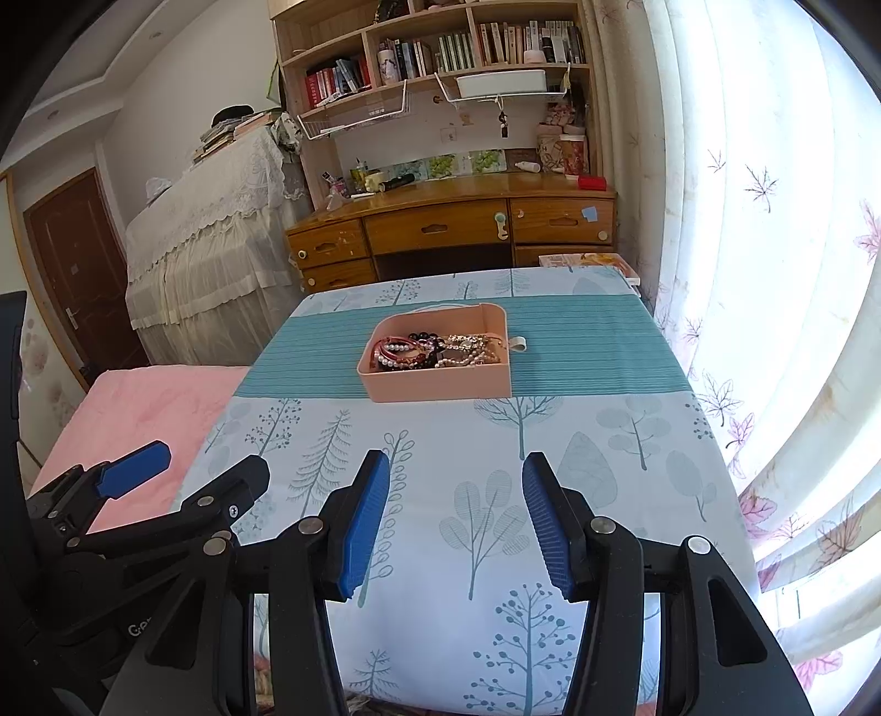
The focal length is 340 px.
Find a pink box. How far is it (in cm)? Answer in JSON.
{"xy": [466, 381], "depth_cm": 41.0}
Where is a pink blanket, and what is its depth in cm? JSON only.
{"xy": [169, 403], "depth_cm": 76.7}
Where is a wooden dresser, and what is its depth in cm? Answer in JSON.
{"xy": [494, 220], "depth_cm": 105.5}
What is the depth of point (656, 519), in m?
0.260
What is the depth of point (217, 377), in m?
0.818
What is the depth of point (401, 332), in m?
0.547
